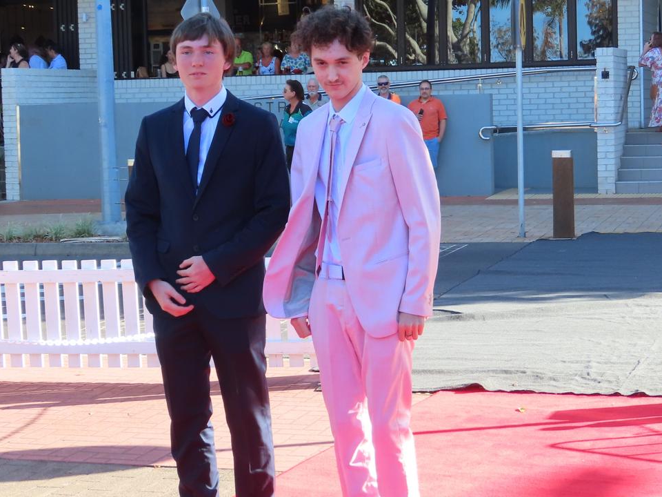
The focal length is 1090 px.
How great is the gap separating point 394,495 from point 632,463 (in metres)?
1.60

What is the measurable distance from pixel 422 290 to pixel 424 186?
34 centimetres

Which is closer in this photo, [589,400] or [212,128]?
[212,128]

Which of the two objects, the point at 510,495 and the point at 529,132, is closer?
the point at 510,495

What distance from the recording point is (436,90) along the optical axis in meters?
20.5

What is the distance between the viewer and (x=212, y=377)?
687 centimetres

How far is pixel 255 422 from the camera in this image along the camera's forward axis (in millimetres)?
3990

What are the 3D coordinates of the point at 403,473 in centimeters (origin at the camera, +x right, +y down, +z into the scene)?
(24, 73, 357)

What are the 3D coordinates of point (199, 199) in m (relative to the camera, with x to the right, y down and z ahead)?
(-0.47, -0.17, 3.90)

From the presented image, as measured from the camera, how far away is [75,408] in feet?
20.5

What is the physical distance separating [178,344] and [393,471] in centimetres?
94

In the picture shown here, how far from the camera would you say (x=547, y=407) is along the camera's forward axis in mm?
5741

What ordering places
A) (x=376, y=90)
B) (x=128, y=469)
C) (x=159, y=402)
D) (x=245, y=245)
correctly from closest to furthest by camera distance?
(x=245, y=245) → (x=128, y=469) → (x=159, y=402) → (x=376, y=90)

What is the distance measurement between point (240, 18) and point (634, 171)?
34.7 feet

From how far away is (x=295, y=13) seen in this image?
2418 cm

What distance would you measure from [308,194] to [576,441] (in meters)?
2.17

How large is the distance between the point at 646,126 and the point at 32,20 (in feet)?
47.9

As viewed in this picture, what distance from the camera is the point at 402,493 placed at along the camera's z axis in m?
3.57

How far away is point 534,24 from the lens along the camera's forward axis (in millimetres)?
20167

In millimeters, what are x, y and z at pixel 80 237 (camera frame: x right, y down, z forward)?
(-3266, -139, 14330)

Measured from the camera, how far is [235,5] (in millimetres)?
24748

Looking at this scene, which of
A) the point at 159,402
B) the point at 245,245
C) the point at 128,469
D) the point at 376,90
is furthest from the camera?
the point at 376,90

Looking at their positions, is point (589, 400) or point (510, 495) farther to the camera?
point (589, 400)
